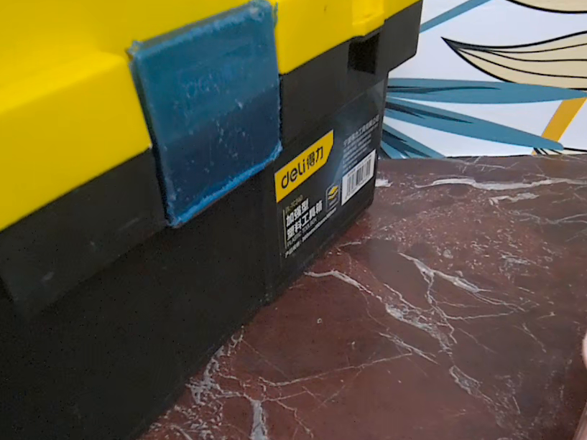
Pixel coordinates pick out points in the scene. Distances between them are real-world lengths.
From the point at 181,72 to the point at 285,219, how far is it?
118 millimetres

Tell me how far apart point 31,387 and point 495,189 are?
0.343m

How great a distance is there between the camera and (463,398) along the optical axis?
0.758ft

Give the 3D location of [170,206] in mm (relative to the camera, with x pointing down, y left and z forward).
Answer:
(-4, 43, 170)

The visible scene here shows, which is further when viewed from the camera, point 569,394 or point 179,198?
point 569,394

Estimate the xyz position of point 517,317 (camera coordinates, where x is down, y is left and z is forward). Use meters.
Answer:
(0.053, -0.128, 0.274)

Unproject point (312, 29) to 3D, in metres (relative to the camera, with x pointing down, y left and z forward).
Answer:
(-0.072, -0.008, 0.213)

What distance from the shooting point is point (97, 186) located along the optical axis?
0.142 meters

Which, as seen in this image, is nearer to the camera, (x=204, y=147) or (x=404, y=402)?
(x=204, y=147)

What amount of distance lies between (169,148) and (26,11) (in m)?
0.051

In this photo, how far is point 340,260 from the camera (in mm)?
321

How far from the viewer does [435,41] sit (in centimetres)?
41.4

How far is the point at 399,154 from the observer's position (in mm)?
463

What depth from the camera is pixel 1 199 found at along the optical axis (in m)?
0.120

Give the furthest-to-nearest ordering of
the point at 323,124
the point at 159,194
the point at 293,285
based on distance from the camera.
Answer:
the point at 293,285
the point at 323,124
the point at 159,194

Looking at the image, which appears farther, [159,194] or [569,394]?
[569,394]

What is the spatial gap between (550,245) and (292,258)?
178mm

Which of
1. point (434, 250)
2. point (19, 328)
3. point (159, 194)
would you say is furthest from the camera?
point (434, 250)

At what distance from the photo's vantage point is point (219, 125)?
17.9cm

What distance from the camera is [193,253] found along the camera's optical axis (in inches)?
8.07

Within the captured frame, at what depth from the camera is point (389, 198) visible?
379 mm

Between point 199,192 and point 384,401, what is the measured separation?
0.436 feet

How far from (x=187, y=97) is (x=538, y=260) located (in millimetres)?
253
